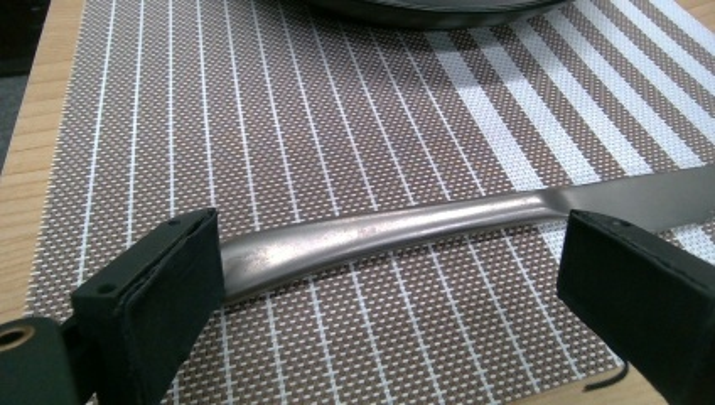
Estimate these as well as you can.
The scene depth at the point at (x=250, y=186) is 0.123 meters.
The distance from the camera to the point at (x=279, y=245) is 0.105 meters.
The depth of the point at (x=612, y=135) exceeds that of the point at (x=671, y=225) by 0.022 meters.
A string stretched from the point at (x=250, y=186) to the point at (x=612, y=135) would measure 0.141 meters.
